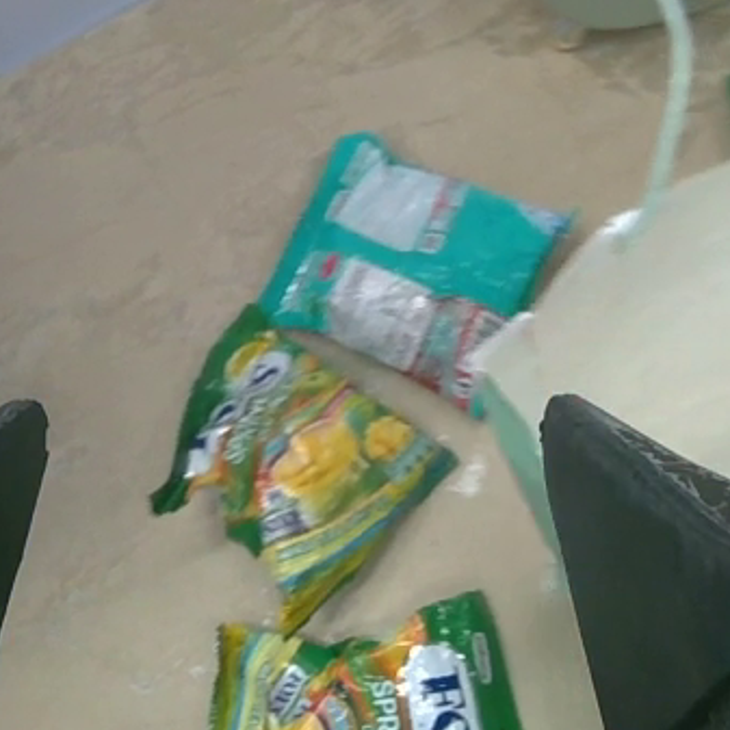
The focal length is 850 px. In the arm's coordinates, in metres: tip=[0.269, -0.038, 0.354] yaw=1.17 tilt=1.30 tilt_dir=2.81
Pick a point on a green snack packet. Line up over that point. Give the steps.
Green snack packet: pixel (406, 711)
Where the gripper would land: (460, 597)
Gap right in the image ≈ -0.029 m
Gap up in the image ≈ -0.052 m
Image right, in the arm's axes = (cos(yaw), sin(yaw)) = (cos(1.17), sin(1.17)) = (0.390, 0.921)
Image up, in the arm's axes = (-sin(yaw), cos(yaw)) = (-0.921, 0.390)
Move = gap right × image right + gap up × image up = -0.029 × (0.390, 0.921) + (-0.052) × (-0.921, 0.390) = (0.037, -0.047) m
Target = tip + move = (0.269, -0.038) + (0.037, -0.047) = (0.306, -0.085) m
Length of the move = √(0.037² + (-0.047)²) = 0.060 m
Lined up before the move (within 0.02 m)? 0.060 ≥ 0.02, so no
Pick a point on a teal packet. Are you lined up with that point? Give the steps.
Teal packet: pixel (406, 263)
Where the gripper would land: (460, 597)
Gap right in the image ≈ -0.017 m
Gap up in the image ≈ 0.181 m
Image right, in the arm's axes = (cos(yaw), sin(yaw)) = (cos(1.17), sin(1.17)) = (0.390, 0.921)
Image up, in the arm's axes = (-sin(yaw), cos(yaw)) = (-0.921, 0.390)
Move = gap right × image right + gap up × image up = -0.017 × (0.390, 0.921) + 0.181 × (-0.921, 0.390) = (-0.173, 0.055) m
Target = tip + move = (0.269, -0.038) + (-0.173, 0.055) = (0.096, 0.017) m
Length of the move = √((-0.173)² + 0.055²) = 0.182 m
Lined up (within 0.02 m)? 0.182 ≥ 0.02, so no
